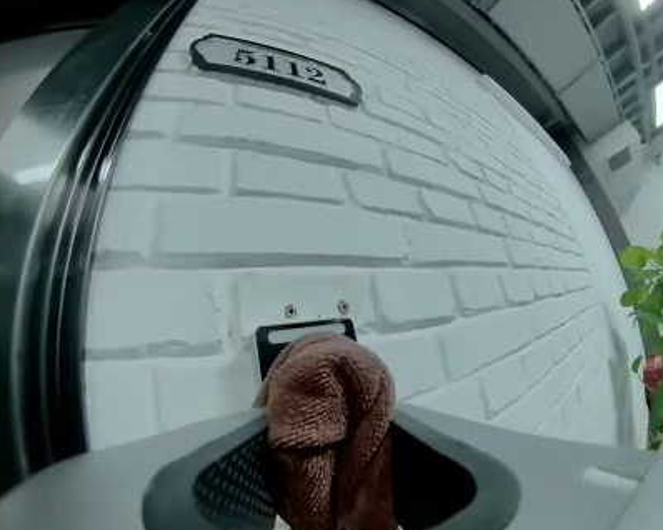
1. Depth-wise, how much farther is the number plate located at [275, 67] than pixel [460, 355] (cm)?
6.1 cm
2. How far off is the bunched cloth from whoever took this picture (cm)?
7.6 cm
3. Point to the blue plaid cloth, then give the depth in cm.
Not in this picture
